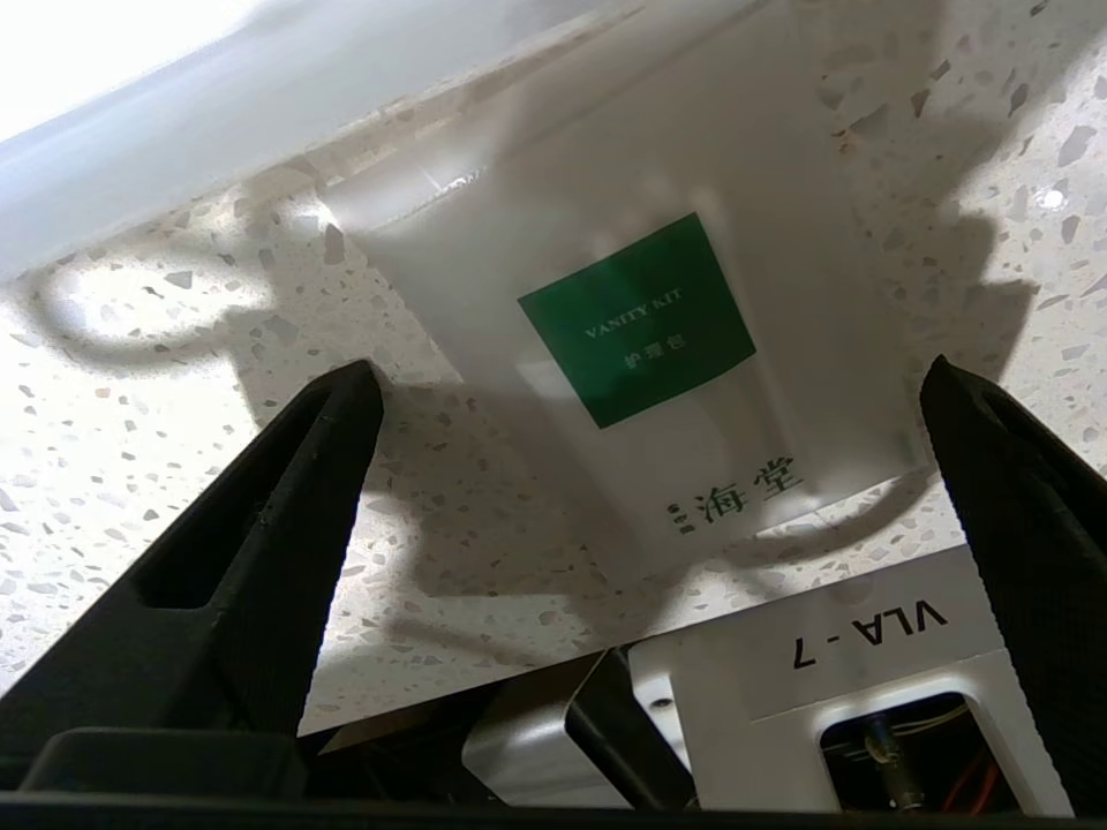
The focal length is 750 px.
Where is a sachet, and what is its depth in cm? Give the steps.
Pixel: (648, 346)
Opposite edges: (458, 371), (842, 205)
Size in the image = sqrt((842 - 458)**2 + (371 - 205)**2) = 418 px
True size ~ 6.6 cm
Distance from the camera = focal length * true size / size in the image = 750 * 6.6 / 418 = 11.8 cm
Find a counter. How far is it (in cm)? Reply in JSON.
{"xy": [59, 461], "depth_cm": 13.1}
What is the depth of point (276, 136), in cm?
9.9
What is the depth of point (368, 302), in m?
0.12
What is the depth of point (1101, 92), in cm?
10.5
